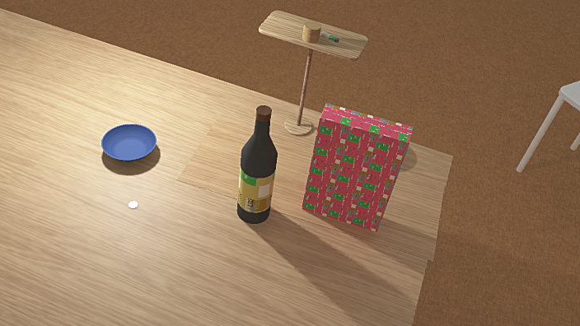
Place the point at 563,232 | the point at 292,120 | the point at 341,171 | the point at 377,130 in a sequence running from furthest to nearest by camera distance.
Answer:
the point at 563,232 > the point at 292,120 > the point at 341,171 > the point at 377,130

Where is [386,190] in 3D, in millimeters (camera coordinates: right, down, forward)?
(205, 59, 1168)

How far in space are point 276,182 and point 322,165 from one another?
197 millimetres

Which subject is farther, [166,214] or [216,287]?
[166,214]

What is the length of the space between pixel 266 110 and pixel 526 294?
1499mm

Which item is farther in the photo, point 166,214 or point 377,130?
point 166,214

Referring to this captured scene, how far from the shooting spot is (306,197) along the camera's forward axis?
125.6 centimetres

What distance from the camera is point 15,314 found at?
1016 millimetres

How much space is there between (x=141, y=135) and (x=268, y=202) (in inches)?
15.94

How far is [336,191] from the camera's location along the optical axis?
1.213m

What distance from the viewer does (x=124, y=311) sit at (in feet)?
3.435

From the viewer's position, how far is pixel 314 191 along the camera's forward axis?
123.4cm

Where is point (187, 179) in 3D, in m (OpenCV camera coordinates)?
(-0.247, 0.041, 1.309)

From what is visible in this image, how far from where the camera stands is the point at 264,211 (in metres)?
1.219

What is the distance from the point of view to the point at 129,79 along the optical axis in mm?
1562

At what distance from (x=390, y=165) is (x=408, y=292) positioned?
10.75 inches

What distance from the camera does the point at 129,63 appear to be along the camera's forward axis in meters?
1.616

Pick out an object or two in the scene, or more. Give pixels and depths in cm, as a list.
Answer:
- box (354, 166): 115.0 cm
- cylinder (311, 31): 124.1 cm
- bottle (257, 171): 111.9 cm
- bowl (128, 142): 137.2 cm
